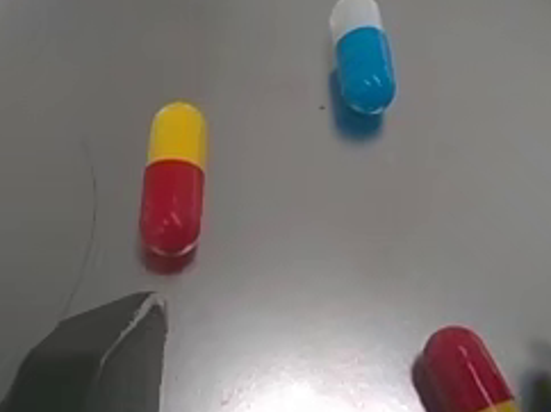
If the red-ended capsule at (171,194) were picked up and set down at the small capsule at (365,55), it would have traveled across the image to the right.
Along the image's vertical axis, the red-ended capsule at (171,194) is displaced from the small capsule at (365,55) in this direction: down.
